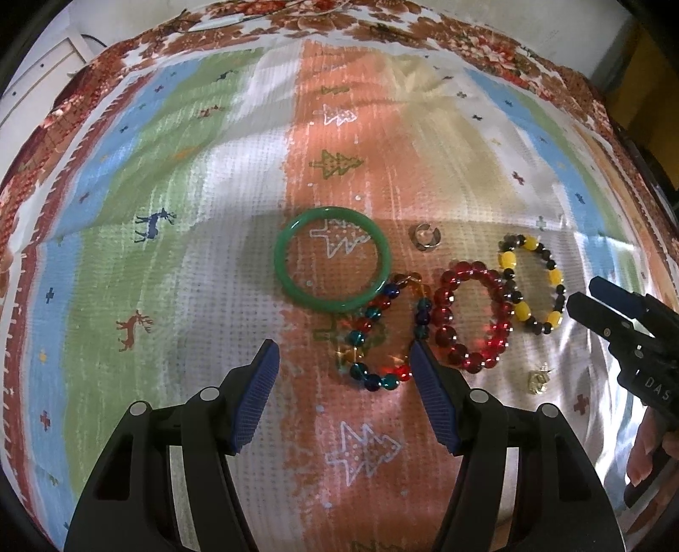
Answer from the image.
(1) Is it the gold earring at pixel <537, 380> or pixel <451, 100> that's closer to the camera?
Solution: The gold earring at pixel <537, 380>
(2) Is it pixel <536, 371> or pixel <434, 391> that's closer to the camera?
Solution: Pixel <434, 391>
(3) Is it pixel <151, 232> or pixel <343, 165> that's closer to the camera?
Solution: Pixel <151, 232>
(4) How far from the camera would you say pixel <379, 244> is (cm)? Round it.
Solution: Roughly 17 centimetres
